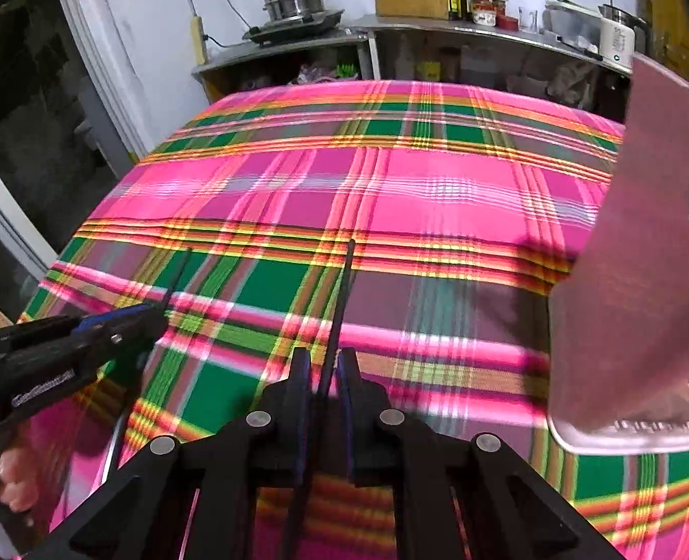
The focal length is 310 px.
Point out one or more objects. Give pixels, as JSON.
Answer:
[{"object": "pink utensil basket", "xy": [646, 255]}]

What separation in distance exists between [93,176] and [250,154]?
122.71 inches

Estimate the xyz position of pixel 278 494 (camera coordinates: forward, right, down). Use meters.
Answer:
(0.112, -0.027, 0.095)

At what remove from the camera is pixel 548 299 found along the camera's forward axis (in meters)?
0.152

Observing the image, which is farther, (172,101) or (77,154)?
(77,154)

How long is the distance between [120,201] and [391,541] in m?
0.400

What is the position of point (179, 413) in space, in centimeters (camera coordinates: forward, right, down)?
(14.0, -8.7, 7.2)

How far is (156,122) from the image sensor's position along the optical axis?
3.098ft

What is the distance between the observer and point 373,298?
0.169m

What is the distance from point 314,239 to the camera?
0.202 meters

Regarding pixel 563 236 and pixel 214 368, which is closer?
pixel 214 368

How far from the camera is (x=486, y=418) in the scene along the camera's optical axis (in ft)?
0.395

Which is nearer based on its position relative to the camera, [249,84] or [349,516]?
[349,516]

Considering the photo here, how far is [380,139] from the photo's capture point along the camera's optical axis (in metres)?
0.273

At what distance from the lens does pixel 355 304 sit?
0.168 meters

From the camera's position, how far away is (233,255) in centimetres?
20.6

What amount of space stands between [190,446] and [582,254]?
184 mm

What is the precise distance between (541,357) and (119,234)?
0.351 metres
